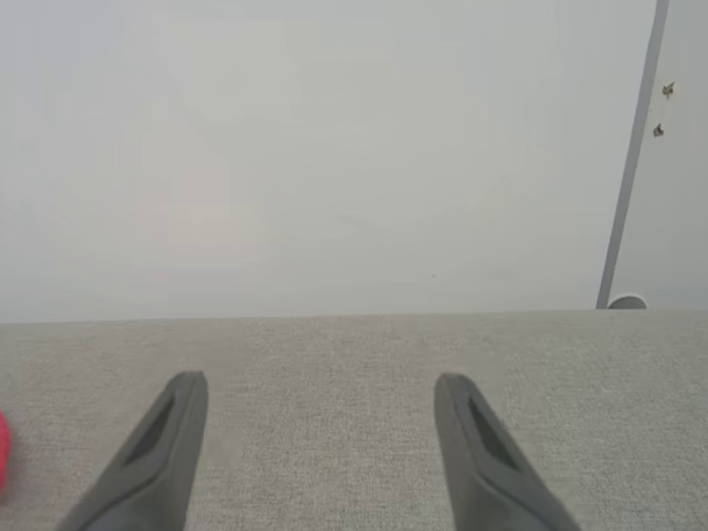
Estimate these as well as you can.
Query: What's the length of the vector from point (595, 199) to point (218, 202)? [millimeters] A rough figure will do.
Result: Straight line: 358mm.
Query: How far off is point (595, 199) from whoever took this picture? [millimeters] A rough figure will do.
Result: That's 567mm.
Query: From where this photo was taken, how far away is point (1, 259)? [millimeters] A rough figure will do.
Result: 555mm.
Query: Point (596, 491) is how far from the camera? [millimeters] A rough figure will do.
Result: Looks like 248mm.
Query: Determine whether point (218, 202) is located at a distance greater than 790mm from the camera.
Result: no
Query: What's the z-distance of point (431, 200) from the camera? [millimeters] A rough figure will do.
Result: That's 559mm.
Query: is point (323, 433) behind point (127, 508) depth-wise
Result: yes
